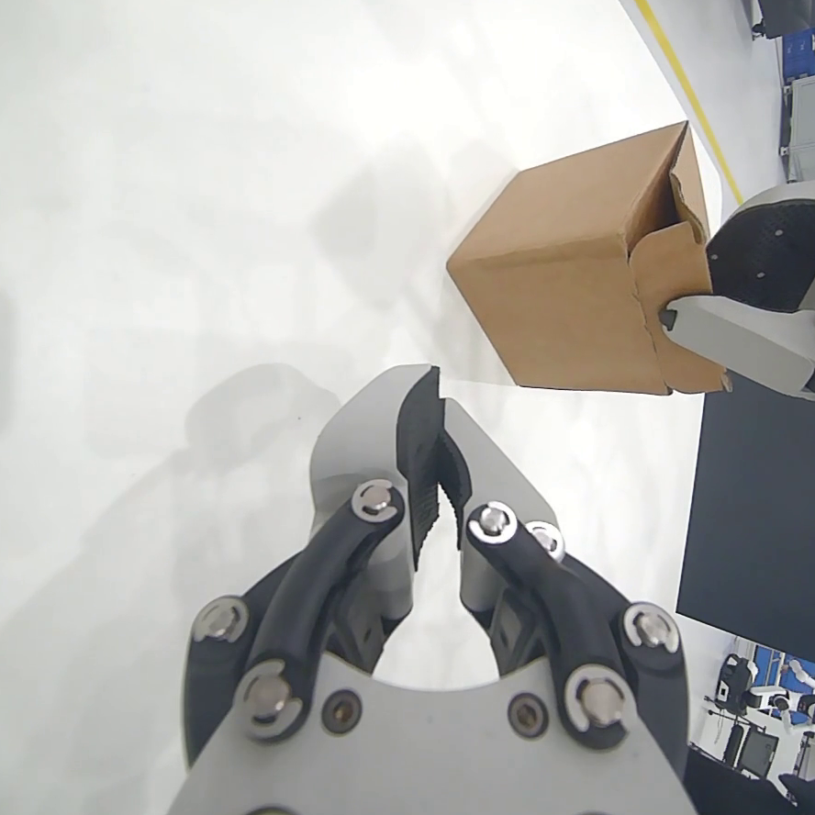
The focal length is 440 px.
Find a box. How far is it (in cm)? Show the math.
Pixel: (569, 271)
Opposite edges: (456, 285), (706, 255)
Span in the image = sqrt((706 - 456)^2 + (285 - 255)^2) = 252 px
Actual span: about 9.5 cm
Distance = focal length * actual span / span in the image = 440 * 9.5 / 252 = 16.6 cm
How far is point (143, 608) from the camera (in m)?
0.12
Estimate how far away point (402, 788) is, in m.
0.05
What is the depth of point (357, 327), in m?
0.16
